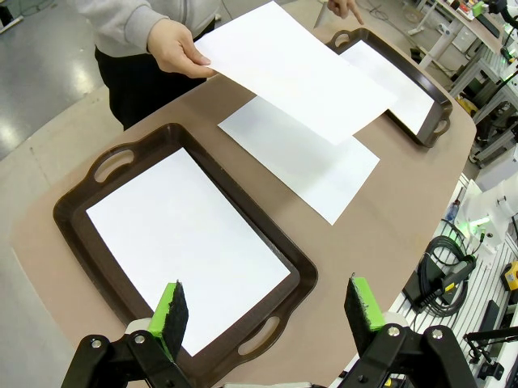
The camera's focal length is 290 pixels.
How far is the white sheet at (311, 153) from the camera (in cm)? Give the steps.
Physical size ≈ 29.2 cm
Edges: (252, 101), (356, 193)
Size in the image = √((356 - 252)² + (193 - 101)²) = 139 px
Distance from the camera = focal length · physical size / size in the image = 290 · 29.2 / 139 = 60.9 cm
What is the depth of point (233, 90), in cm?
60.9
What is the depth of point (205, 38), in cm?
43.5
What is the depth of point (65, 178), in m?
0.459
